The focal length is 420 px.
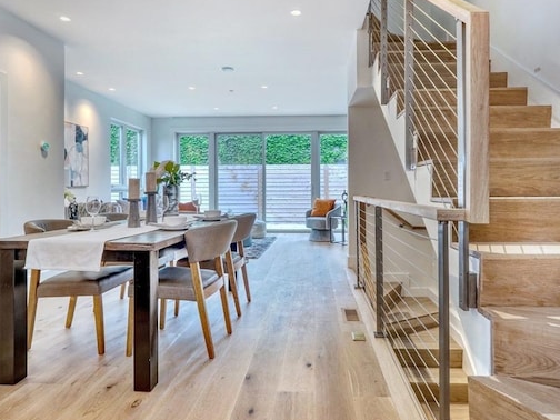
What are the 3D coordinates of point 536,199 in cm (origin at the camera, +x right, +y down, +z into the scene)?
(114, -5, 192)

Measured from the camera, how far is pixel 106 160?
750 centimetres

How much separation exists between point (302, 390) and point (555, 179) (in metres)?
1.64

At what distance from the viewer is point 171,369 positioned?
2.37m

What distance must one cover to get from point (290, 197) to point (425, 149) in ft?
23.7

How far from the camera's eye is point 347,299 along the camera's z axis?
3914 mm

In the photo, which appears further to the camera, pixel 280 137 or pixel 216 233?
pixel 280 137

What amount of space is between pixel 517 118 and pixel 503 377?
1.92 metres

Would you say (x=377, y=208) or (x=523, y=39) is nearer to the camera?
(x=377, y=208)

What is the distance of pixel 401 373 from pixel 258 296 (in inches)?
80.9

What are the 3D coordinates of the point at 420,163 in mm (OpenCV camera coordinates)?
(759, -251, 2308)

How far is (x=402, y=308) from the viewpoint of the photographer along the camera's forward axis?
3.81 metres

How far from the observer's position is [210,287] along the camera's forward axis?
2.60 m

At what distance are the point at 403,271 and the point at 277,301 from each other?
61.3 inches

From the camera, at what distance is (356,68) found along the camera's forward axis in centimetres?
430

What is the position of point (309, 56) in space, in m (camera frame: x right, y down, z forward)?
(0.36, -1.89, 5.17)

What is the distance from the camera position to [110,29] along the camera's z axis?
13.6 ft

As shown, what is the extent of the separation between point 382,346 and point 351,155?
10.2 feet

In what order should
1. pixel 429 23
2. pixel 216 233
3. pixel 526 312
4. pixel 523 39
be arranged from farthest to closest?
pixel 429 23, pixel 523 39, pixel 216 233, pixel 526 312

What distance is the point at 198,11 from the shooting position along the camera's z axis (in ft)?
12.3

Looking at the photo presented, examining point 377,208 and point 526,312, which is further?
point 377,208

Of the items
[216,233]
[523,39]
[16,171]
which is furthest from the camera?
[16,171]

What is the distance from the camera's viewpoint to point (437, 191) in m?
2.18
